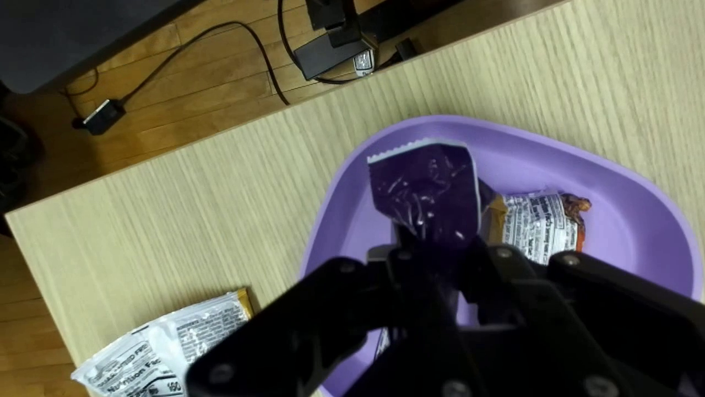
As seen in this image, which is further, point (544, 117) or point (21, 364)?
point (21, 364)

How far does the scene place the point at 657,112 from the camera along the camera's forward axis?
198 mm

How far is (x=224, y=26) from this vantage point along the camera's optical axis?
0.972m

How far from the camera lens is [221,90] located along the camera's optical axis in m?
1.005

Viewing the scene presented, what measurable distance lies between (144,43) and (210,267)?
97.7 centimetres

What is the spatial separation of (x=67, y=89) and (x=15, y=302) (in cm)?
73.9

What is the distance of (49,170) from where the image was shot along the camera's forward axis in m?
1.166

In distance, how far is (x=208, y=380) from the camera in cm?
7.9

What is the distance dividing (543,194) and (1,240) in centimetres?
161.0

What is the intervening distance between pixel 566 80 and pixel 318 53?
766 mm

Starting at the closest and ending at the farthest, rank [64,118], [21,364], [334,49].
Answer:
[334,49]
[64,118]
[21,364]

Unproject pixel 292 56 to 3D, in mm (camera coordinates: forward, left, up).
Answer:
(937, 150, 320)

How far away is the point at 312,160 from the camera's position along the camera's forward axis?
23.9cm

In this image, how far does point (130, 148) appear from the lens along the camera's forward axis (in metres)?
1.093

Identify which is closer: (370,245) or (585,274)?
(585,274)

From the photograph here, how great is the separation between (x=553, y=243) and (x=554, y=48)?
0.097 m

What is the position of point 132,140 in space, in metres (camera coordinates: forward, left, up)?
(1.087, 0.605, 0.145)

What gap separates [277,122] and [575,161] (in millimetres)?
160

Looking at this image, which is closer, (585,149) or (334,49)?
(585,149)

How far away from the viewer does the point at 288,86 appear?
96.5cm

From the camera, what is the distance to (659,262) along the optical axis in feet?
0.652

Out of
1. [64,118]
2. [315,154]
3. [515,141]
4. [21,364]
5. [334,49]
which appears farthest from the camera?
[21,364]

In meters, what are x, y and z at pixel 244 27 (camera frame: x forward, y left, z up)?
(0.961, 0.268, 0.398)
